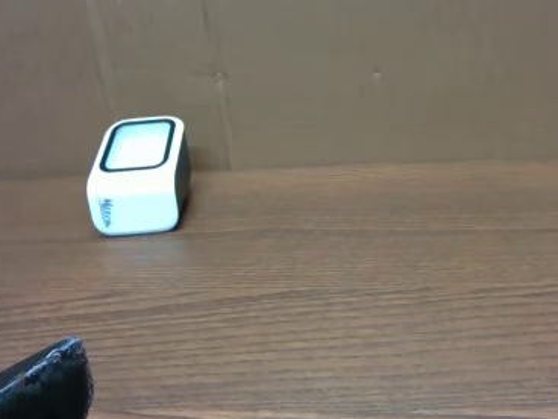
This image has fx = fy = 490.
- How far does the brown cardboard wall seen at (x=452, y=38) lie from the point of view of this shot? Round it.
- About 0.54 m from the camera.
- Let me know whether the spot at (x=319, y=289) is farther from the camera than 0.73 m.
- nope
- Could you figure out which of the spot at (x=226, y=163) and the spot at (x=540, y=113) is farther away?
- The spot at (x=226, y=163) is the more distant one.
- Along the viewing direction, how far away is the spot at (x=153, y=381)? Round it.
- Its depth is about 0.35 m.
- Which is closer: the spot at (x=287, y=386), the spot at (x=91, y=352)?
- Pretty sure it's the spot at (x=287, y=386).
- Now find how far the spot at (x=540, y=113) is from the brown cardboard wall seen at (x=452, y=38). Round it.
- Somewhere around 0.14 m.
